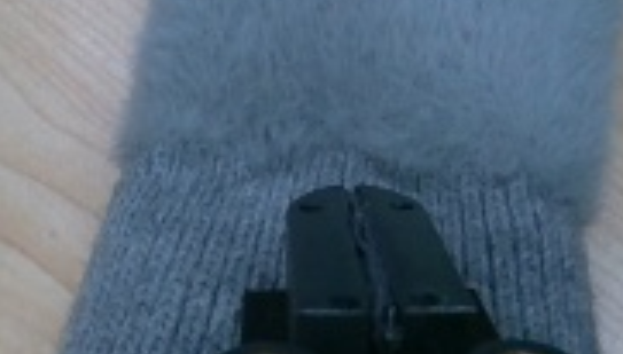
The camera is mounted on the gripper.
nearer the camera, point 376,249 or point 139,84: point 376,249
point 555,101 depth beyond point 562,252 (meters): 0.023
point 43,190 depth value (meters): 0.145
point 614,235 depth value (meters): 0.144
